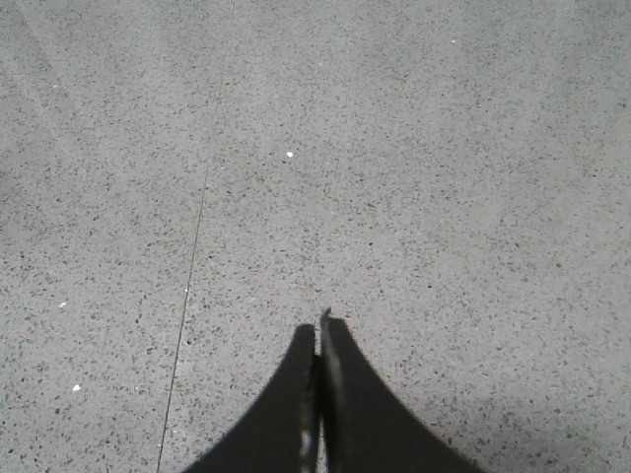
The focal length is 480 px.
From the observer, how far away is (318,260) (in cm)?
32.3

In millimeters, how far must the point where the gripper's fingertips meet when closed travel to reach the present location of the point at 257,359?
177

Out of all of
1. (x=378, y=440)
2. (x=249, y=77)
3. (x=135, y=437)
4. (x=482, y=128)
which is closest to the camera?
(x=378, y=440)

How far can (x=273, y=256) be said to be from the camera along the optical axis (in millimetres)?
326

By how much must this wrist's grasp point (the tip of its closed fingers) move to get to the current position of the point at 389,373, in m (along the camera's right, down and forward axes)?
(0.041, 0.052, 0.158)

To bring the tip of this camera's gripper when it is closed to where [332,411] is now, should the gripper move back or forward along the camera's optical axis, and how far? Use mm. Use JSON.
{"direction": "back", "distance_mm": 33}

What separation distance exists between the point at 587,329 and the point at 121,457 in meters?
0.268

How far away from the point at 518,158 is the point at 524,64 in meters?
0.119

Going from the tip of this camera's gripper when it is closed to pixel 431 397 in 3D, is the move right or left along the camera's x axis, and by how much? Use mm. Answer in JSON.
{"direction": "right", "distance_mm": 62}

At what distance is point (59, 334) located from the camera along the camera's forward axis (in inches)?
11.81

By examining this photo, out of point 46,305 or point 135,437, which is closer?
point 135,437

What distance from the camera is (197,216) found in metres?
0.350

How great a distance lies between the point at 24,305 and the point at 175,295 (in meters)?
0.097

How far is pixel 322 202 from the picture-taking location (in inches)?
13.88

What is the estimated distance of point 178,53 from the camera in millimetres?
474

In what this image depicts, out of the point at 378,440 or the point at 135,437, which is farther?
the point at 135,437

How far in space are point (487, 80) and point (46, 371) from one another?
0.399m

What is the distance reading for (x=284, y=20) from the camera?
500 millimetres

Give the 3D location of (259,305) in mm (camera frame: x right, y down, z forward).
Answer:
(-33, 51, 305)

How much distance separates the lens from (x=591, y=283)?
0.993 ft

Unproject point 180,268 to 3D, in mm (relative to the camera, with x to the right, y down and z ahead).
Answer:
(-88, 29, 324)

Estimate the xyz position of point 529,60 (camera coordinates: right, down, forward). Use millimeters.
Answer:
(195, -148, 439)

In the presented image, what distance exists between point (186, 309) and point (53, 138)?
0.213m

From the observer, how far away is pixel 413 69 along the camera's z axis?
441 millimetres

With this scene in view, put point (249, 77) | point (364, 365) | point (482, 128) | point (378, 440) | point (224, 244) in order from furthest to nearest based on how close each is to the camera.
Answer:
point (249, 77), point (482, 128), point (224, 244), point (364, 365), point (378, 440)

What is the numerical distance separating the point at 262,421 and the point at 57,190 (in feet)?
1.170

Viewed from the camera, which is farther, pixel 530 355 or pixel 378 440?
pixel 530 355
